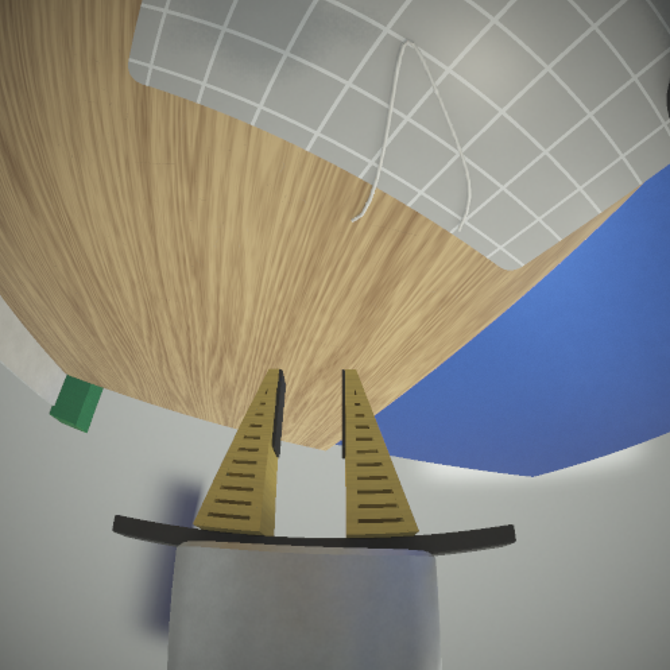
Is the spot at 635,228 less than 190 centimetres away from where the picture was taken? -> yes
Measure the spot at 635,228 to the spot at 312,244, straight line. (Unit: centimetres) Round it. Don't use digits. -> one hundred fifty-two centimetres
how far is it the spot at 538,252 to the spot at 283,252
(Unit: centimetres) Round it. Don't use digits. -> twenty-eight centimetres
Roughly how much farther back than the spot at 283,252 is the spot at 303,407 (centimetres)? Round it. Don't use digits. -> forty-three centimetres
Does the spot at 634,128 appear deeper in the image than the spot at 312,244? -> no
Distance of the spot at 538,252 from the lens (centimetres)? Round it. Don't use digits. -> thirty-three centimetres
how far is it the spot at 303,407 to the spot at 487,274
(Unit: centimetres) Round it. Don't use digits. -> fifty-seven centimetres
